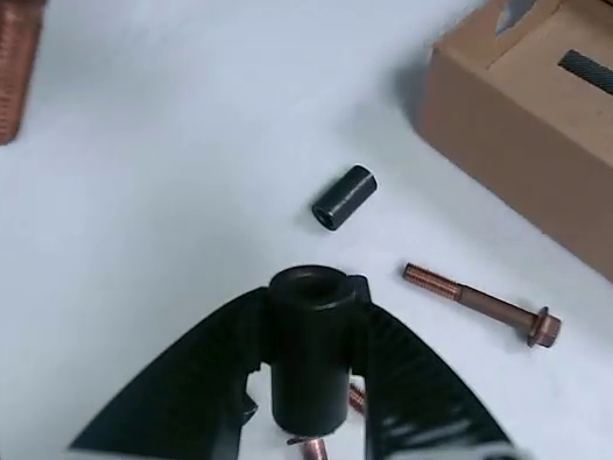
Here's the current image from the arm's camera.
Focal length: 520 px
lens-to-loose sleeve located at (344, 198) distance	26.4 cm
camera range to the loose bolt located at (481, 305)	24.4 cm
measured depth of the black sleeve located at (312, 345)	12.4 cm
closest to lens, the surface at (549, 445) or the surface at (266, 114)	The surface at (549, 445)
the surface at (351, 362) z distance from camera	13.3 cm
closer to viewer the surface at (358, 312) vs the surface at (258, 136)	The surface at (358, 312)
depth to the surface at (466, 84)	24.8 cm
